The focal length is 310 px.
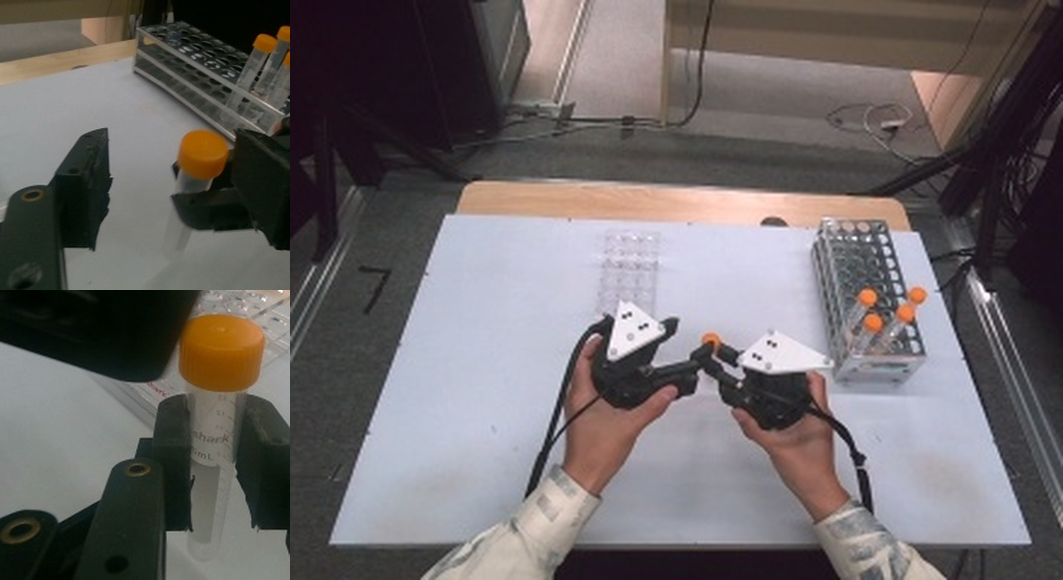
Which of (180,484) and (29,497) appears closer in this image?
(180,484)

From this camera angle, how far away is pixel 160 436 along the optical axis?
3.17 inches

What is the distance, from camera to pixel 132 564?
0.050m

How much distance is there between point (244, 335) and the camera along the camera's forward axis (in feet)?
0.220

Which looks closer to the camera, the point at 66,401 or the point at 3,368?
the point at 66,401

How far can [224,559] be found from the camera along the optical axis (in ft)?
0.563

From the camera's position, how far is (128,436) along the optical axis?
23.2cm

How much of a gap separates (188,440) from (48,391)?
0.212 meters

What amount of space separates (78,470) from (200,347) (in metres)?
0.164

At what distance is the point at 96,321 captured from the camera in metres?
0.053

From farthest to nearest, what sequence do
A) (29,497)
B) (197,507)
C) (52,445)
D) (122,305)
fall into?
(52,445), (29,497), (197,507), (122,305)

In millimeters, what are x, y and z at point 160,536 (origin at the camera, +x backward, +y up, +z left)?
(-56, -18, -3)

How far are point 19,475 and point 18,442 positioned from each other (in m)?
0.029

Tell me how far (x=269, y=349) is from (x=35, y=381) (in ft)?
0.715

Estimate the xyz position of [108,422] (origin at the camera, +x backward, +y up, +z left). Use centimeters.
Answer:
(-24.2, 0.9, 2.7)

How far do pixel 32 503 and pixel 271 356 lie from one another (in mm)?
239

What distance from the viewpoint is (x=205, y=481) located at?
0.310 ft

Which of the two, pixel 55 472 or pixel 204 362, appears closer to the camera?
pixel 204 362

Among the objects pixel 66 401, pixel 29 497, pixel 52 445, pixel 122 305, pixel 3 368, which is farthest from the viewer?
pixel 3 368

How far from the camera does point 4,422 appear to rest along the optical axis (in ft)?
0.807

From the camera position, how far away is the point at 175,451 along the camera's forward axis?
0.251ft

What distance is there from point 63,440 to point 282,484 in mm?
183

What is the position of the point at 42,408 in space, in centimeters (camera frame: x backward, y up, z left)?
(-25.5, 2.1, 7.8)
